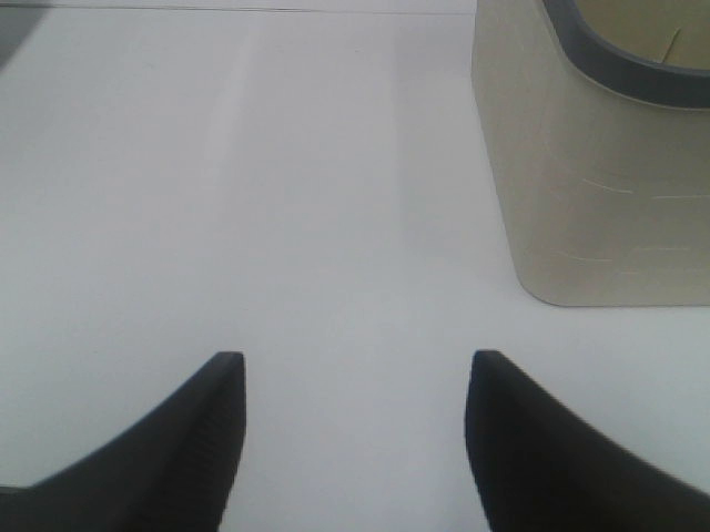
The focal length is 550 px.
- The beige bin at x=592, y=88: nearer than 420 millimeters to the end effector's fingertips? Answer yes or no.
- Yes
